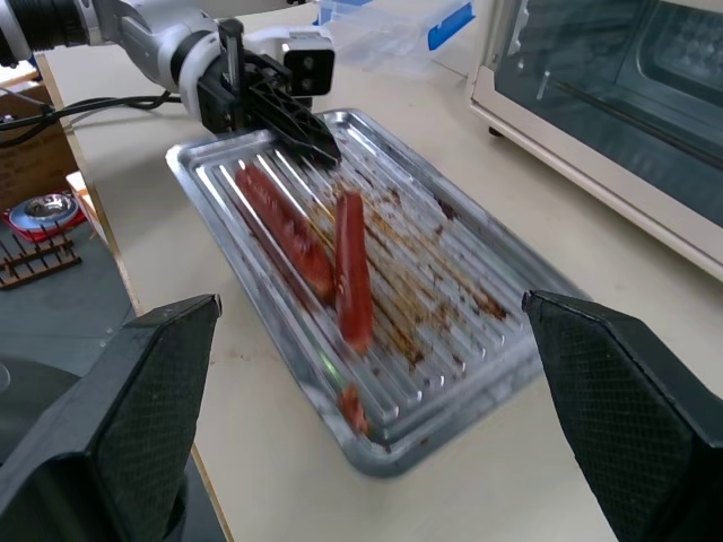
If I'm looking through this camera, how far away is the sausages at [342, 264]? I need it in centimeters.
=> The picture puts the sausages at [342, 264] at a depth of 22.8 cm.
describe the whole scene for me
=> A ribbed metal tray with reddish sausages and brown residue sits on a pale countertop, with dark gripper jaws in the foreground on both sides. Another robot arm with a black gripper is at the tray's far end, and a glass-fronted appliance that looks like a countertop oven is on the right. A clear plastic container with blue clips is at the back, and the floor is visible on the left.
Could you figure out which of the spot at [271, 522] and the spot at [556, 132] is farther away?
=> Checking the spot at [271, 522] against the spot at [556, 132], the farther from the camera turns out to be the spot at [556, 132].
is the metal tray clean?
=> No, it has brown residue on it.
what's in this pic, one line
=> Two robot grippers are around a dirty metal tray of sausages on a pale counter, next to a glass-fronted appliance.
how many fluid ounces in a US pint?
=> 16 US fluid ounces
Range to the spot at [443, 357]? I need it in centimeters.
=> Seen from the camera, the spot at [443, 357] lies at a depth of 22.2 cm.
